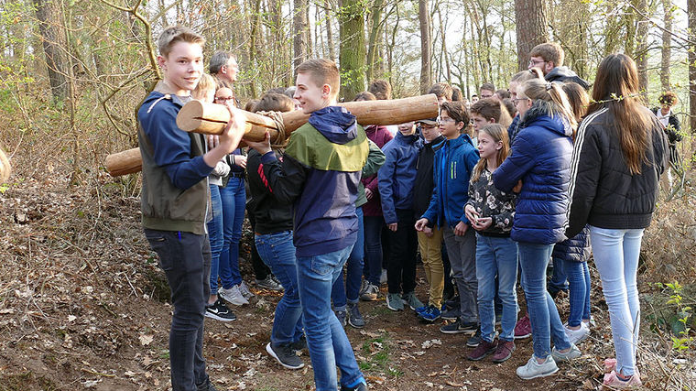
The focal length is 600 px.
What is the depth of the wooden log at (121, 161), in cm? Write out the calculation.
Edge pixels: (105, 167), (141, 158)
Physical size ≈ 26.8 cm
Size in pixels = √((141 - 105)² + (167 - 158)²) = 37 px
Distance = focal length × physical size / size in pixels = 600 × 26.8 / 37 = 434.6 cm
